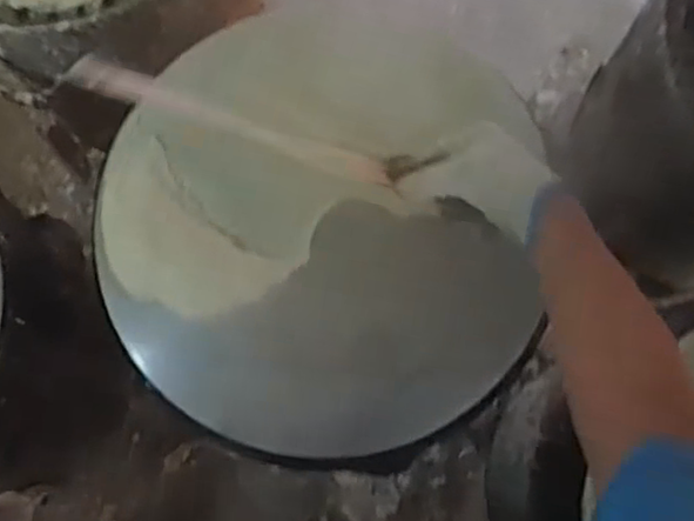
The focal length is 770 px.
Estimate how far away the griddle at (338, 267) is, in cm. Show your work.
Edge pixels: (321, 11), (318, 462)
True size: about 37.1 cm
Size in pixels = sqrt((321 - 318)^2 + (462 - 11)^2) = 451 px
Depth = focal length * true size / size in pixels = 770 * 37.1 / 451 = 63.3 cm
